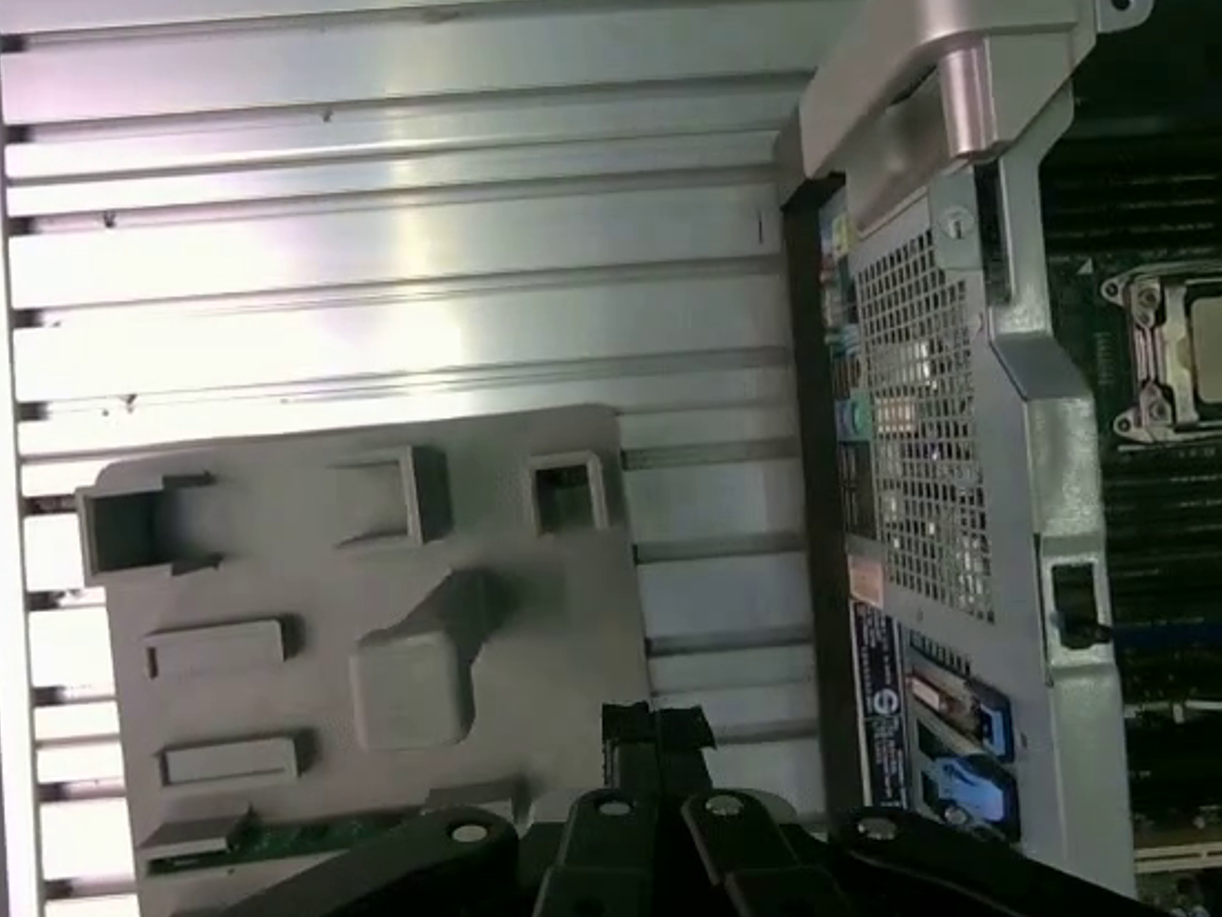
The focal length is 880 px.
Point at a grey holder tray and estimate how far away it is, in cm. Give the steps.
Pixel: (251, 554)
Endpoints: (115, 697), (642, 610)
Apparent size = √((642 − 115)² + (697 − 610)²) = 534 px
Actual size ≈ 21.8 cm
Distance from the camera = focal length × actual size ÷ apparent size = 880 × 21.8 ÷ 534 = 35.9 cm
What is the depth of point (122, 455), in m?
0.367
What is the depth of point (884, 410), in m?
0.300
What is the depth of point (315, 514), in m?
0.358
